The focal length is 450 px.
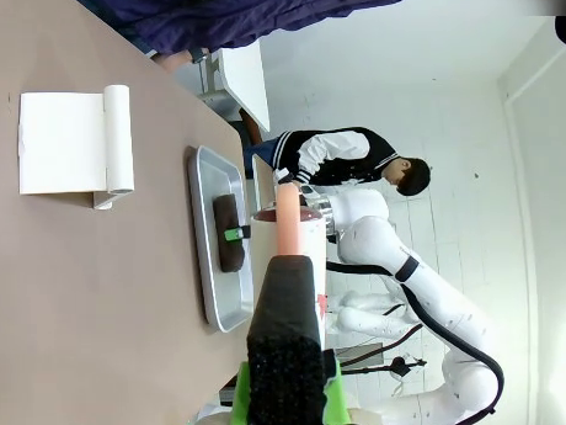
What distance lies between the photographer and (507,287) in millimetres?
3468

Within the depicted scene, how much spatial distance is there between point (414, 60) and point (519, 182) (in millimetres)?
1354

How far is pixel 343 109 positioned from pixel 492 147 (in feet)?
4.507

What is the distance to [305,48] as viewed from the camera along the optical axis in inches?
129.28

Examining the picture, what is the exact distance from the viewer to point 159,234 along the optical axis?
2.165ft

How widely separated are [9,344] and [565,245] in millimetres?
3286

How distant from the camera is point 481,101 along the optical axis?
365.0 centimetres

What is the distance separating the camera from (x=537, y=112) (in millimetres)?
2959

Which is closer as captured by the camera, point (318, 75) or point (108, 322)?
point (108, 322)

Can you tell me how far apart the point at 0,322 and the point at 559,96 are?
322.5cm

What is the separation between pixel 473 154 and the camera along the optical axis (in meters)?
3.650

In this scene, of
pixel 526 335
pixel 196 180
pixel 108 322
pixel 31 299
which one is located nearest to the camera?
pixel 31 299

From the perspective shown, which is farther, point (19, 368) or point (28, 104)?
point (28, 104)

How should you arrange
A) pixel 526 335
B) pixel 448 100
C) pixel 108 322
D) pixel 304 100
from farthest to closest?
pixel 304 100 > pixel 448 100 > pixel 526 335 > pixel 108 322

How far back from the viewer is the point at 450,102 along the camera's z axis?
3.718m

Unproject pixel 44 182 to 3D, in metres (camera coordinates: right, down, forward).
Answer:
(-0.222, -0.031, 0.379)

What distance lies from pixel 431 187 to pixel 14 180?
3.702 metres

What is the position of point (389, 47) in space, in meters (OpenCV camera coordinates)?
(0.822, -1.264, 3.214)

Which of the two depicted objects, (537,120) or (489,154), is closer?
(537,120)

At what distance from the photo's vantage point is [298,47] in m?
3.261

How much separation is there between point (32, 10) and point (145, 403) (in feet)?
1.650

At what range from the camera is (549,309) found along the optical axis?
3004 mm

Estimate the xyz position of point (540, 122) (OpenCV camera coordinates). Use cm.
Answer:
(193.0, -69.3, 292.9)
